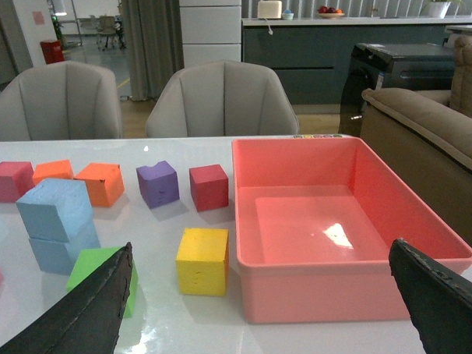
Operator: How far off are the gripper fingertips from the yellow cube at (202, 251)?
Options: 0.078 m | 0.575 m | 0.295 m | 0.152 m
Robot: 0.295 m
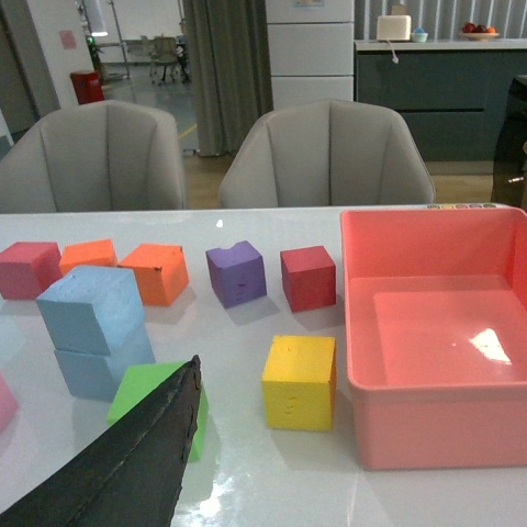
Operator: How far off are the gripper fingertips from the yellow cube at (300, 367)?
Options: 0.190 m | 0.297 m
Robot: 0.297 m
